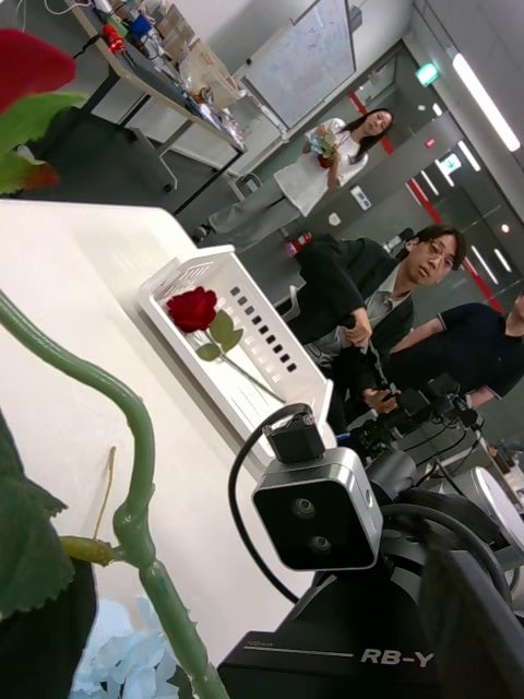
- In this image, is the leaf @ <223, 326> narrower than 2.2 in?
- Yes
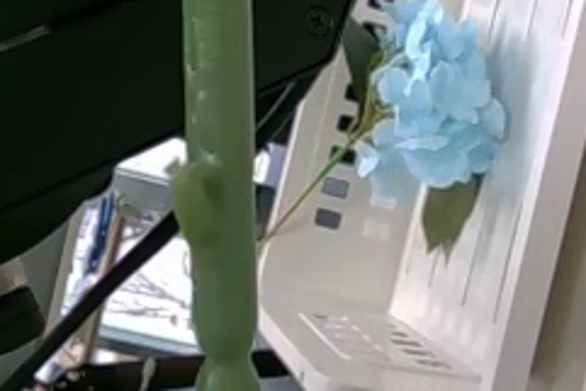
- In this image, is the blue hydrangea @ <434, 93> narrower than 1.6 in?
- No
